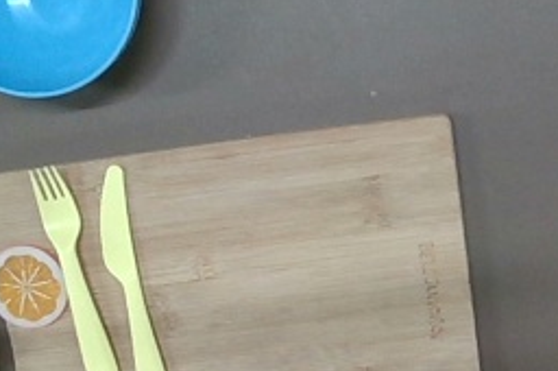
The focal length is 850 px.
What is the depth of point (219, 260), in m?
0.578
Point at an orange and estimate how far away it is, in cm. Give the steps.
Position in the image: (22, 273)
Opposite edges: (25, 247), (25, 326)
Apparent size = 326 - 247 = 79 px
Real size ~ 5.5 cm
Distance from the camera = focal length * real size / apparent size = 850 * 5.5 / 79 = 59.2 cm
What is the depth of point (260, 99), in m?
0.572
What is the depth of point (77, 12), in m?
0.554
